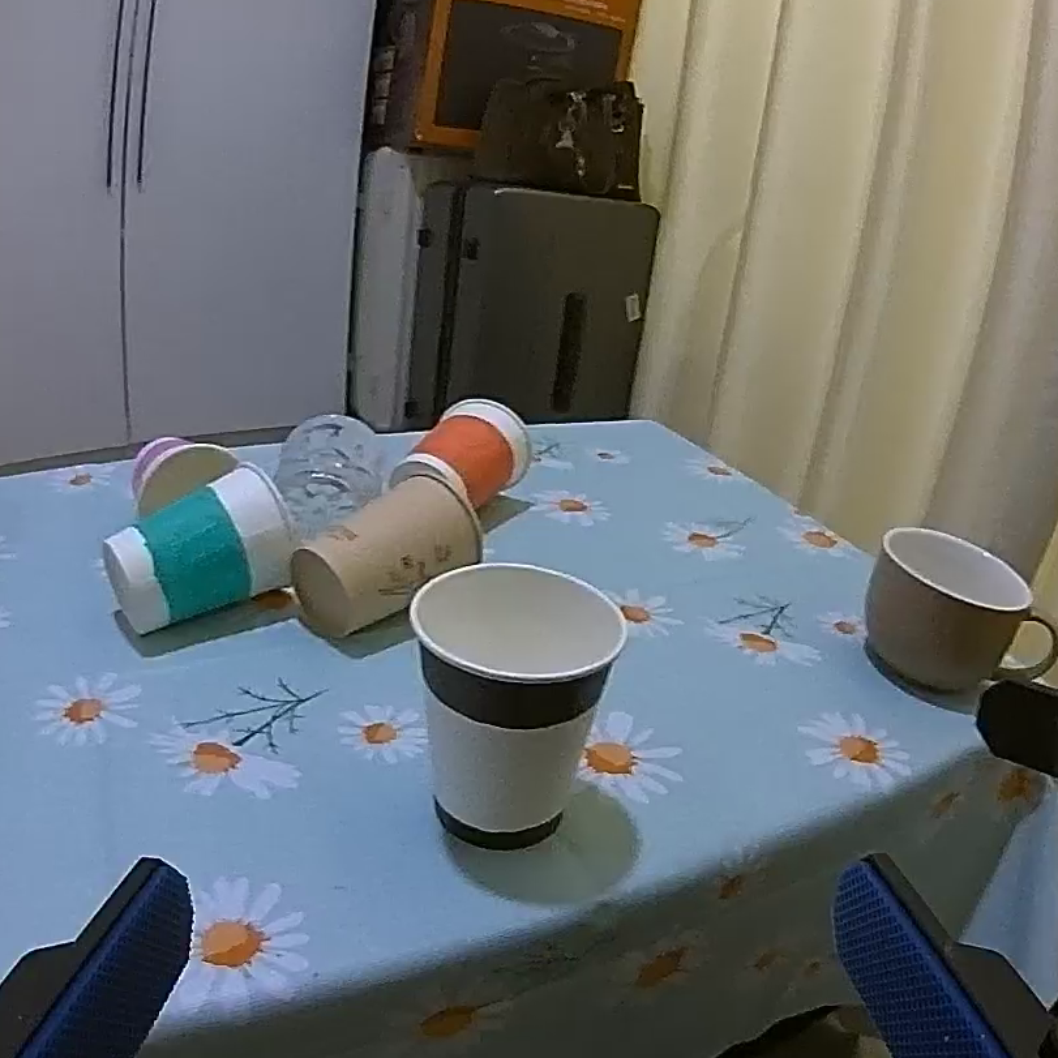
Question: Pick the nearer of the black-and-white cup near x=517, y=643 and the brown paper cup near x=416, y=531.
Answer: the black-and-white cup

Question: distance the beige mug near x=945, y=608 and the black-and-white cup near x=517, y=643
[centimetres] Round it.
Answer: 25 centimetres

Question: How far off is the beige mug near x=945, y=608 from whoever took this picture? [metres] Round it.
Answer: 0.40 metres

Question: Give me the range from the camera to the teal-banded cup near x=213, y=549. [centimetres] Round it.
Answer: 39 centimetres

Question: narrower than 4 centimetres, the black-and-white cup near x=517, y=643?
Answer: no

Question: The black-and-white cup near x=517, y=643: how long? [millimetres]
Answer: 106 millimetres

